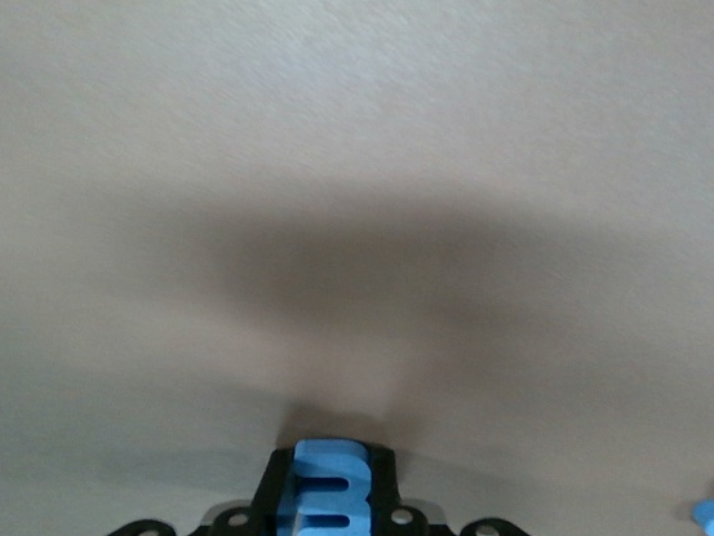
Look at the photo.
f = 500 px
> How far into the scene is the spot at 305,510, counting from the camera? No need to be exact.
14 cm
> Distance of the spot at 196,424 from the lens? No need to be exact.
15 cm
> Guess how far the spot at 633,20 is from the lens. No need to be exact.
12 cm
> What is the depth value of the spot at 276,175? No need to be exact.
13 cm
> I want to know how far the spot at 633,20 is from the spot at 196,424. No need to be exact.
16 cm
